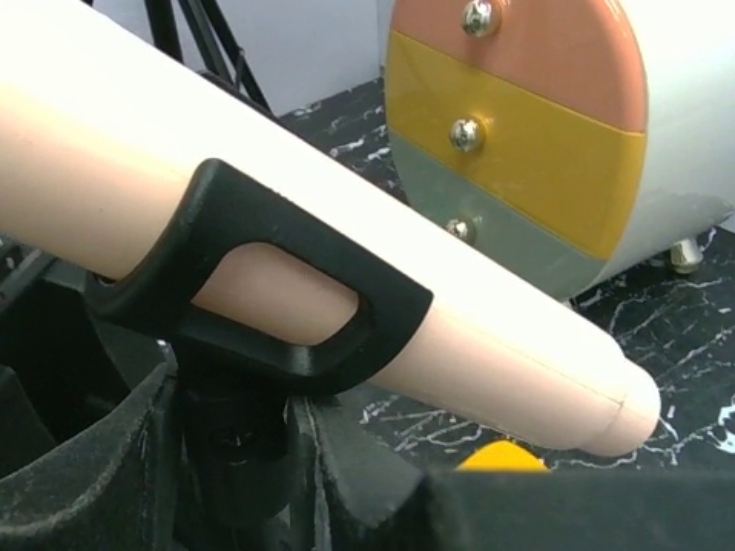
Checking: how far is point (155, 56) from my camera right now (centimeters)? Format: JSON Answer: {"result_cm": 8.9}
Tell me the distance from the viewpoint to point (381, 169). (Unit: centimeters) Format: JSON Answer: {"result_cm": 68.8}
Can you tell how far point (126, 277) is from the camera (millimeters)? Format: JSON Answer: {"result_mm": 86}
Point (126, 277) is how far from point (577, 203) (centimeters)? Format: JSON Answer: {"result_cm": 35.4}
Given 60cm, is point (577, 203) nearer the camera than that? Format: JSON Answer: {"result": true}
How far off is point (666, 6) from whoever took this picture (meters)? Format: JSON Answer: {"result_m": 0.360}
